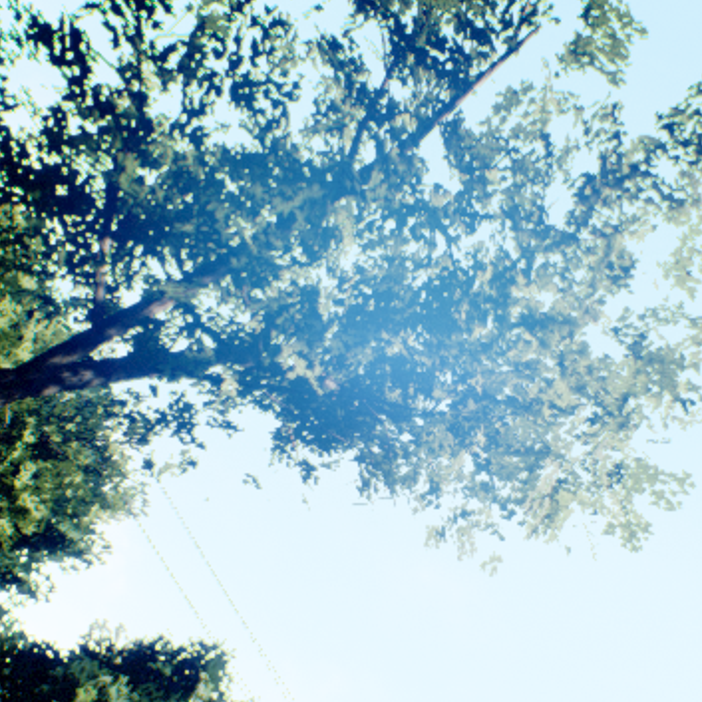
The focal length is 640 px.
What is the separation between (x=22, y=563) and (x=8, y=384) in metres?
67.3

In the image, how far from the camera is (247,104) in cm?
919

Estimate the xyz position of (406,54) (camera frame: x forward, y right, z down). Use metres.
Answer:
(9.56, 0.89, -4.05)

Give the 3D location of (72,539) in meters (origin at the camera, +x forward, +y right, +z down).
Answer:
(66.17, -27.07, 19.36)

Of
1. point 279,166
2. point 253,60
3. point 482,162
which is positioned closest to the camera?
point 279,166

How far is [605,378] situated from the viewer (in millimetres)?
10919

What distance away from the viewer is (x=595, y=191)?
34.6 feet

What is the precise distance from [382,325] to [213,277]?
410 cm

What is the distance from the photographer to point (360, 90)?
10.2 metres

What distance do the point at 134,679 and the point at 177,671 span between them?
4653mm

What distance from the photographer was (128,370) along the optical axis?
10.7 metres

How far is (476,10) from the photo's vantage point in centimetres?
955

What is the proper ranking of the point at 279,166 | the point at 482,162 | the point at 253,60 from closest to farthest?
the point at 279,166 → the point at 253,60 → the point at 482,162

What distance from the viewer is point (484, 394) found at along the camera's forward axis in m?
11.3

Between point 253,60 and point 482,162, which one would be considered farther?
point 482,162

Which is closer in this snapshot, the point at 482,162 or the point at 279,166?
the point at 279,166

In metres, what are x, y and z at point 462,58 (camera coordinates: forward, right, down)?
(8.95, 1.58, -3.80)

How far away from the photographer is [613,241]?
1042 cm

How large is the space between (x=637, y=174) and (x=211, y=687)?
262ft

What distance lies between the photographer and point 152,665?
74.5 meters

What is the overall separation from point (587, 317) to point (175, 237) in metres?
5.93

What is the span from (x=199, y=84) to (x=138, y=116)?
5.20ft
